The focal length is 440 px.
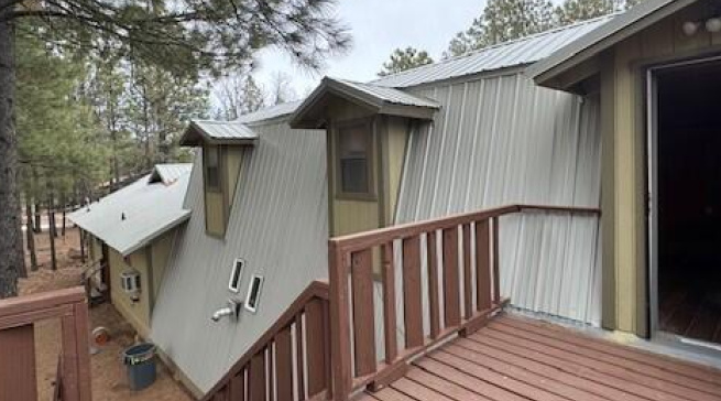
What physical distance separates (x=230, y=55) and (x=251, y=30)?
40 cm

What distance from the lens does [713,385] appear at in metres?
2.73

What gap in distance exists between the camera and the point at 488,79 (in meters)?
4.98

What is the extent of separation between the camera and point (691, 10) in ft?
9.47

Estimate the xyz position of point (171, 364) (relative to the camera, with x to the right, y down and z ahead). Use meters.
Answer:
(-3.84, 3.32, 9.44)

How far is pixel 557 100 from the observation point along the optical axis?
4.33 m

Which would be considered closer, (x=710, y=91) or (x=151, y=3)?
(x=151, y=3)

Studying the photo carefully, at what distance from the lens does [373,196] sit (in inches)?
219

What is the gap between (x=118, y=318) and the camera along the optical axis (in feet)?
43.1

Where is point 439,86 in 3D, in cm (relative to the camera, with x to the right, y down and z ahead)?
(101, -144, 552)

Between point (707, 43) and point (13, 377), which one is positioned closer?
point (13, 377)

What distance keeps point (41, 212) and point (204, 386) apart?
21427 millimetres

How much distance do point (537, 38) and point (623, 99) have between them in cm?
286

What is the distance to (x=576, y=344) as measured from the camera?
133 inches

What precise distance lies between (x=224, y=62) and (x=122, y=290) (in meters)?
10.9

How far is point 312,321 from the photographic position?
2722 millimetres

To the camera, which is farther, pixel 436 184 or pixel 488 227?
pixel 436 184

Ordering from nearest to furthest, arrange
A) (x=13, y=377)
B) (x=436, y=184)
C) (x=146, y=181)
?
(x=13, y=377)
(x=436, y=184)
(x=146, y=181)

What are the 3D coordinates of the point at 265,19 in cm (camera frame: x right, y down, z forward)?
(-89, -172, 417)

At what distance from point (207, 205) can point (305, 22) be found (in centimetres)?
633

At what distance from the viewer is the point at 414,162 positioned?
553 centimetres

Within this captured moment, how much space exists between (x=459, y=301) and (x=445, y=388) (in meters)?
0.87

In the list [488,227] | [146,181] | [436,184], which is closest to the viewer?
[488,227]
